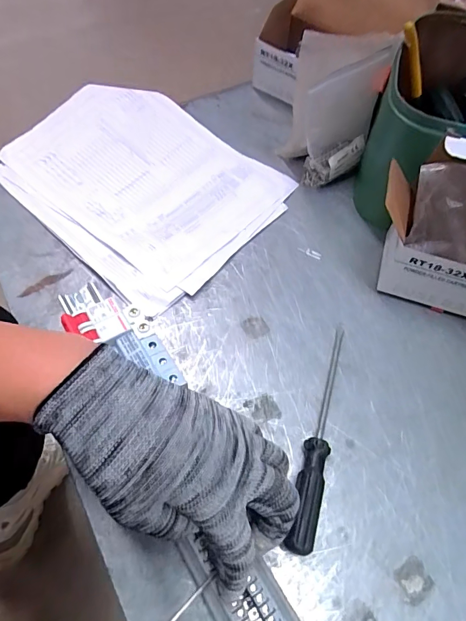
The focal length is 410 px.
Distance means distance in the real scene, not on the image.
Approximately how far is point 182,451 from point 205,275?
0.237 meters

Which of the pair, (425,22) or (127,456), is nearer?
(127,456)

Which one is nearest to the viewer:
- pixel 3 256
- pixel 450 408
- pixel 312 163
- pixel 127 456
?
pixel 127 456

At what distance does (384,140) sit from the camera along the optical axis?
438 mm

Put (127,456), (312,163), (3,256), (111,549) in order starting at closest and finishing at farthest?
(127,456) < (111,549) < (3,256) < (312,163)

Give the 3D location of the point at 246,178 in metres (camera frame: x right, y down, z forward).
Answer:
(0.016, -0.160, 0.495)

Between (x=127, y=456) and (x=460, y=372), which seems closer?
(x=127, y=456)

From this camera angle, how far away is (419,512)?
1.045 feet

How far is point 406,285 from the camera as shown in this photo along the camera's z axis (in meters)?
0.399

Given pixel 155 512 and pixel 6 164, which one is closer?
pixel 155 512

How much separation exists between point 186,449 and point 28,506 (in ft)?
1.761

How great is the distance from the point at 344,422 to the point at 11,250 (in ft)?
1.239

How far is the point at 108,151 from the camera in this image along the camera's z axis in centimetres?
49.4

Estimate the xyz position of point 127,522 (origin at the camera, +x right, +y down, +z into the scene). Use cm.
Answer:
(-5.4, 10.9, 20.9)

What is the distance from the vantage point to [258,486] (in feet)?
0.740

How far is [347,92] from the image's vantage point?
16.51 inches

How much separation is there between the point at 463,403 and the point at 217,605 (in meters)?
0.268

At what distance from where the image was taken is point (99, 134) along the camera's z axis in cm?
50.0

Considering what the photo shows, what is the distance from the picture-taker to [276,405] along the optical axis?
1.174 ft

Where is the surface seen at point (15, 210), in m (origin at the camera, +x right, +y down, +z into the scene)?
(-0.245, -0.113, 0.460)

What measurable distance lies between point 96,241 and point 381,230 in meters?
0.320

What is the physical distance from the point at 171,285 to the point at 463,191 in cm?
27.4

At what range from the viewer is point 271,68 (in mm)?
551
